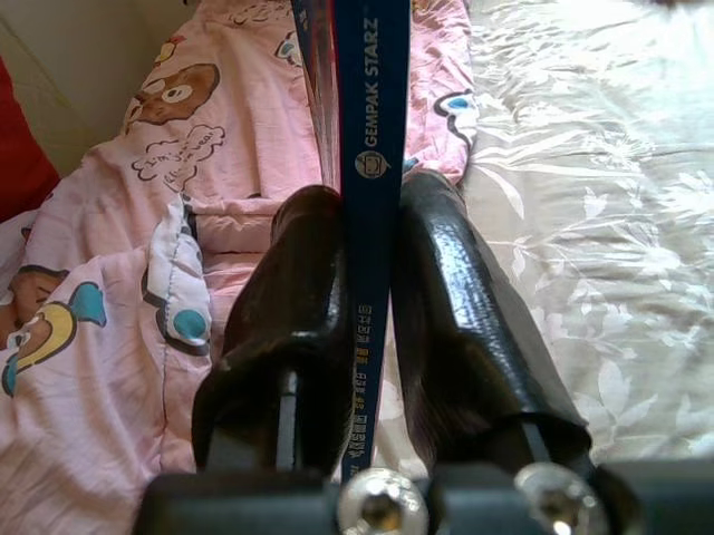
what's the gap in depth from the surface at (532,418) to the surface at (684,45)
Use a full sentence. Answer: The difference in camera distance, the surface at (684,45) minus the surface at (532,418), is 0.601 metres.
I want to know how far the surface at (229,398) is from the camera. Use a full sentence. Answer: The z-distance from the camera to the surface at (229,398) is 0.073 metres.
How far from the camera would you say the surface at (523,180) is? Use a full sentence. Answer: Judging by eye, the surface at (523,180) is 0.553 metres from the camera.
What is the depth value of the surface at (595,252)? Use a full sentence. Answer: From the lens, the surface at (595,252) is about 0.466 metres away.
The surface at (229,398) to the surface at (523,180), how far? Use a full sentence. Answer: The surface at (523,180) lies at a distance from the surface at (229,398) of about 0.549 metres.
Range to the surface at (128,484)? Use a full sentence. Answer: In this image, the depth of the surface at (128,484) is roughly 0.347 metres.
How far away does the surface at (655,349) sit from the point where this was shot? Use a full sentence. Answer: The range from the camera to the surface at (655,349) is 0.390 metres.
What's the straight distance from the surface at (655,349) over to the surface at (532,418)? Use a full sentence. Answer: Measured in 3D, the distance from the surface at (655,349) to the surface at (532,418) is 0.405 metres.
